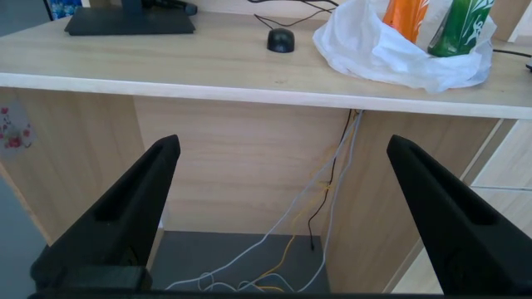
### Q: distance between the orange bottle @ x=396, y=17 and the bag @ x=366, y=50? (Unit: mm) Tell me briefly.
A string stretched from the orange bottle @ x=396, y=17 to the bag @ x=366, y=50 would measure 140 millimetres.

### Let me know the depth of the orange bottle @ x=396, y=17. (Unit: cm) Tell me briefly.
In camera coordinates, the orange bottle @ x=396, y=17 has a depth of 44.4 centimetres.

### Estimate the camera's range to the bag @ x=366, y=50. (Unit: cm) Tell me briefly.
Looking through the camera, the bag @ x=366, y=50 is about 36.5 centimetres away.

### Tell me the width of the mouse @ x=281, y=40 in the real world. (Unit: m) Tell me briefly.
The span of the mouse @ x=281, y=40 from edge to edge is 0.049 metres.

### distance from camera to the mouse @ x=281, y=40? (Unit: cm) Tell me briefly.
In this image, the depth of the mouse @ x=281, y=40 is roughly 48.8 centimetres.

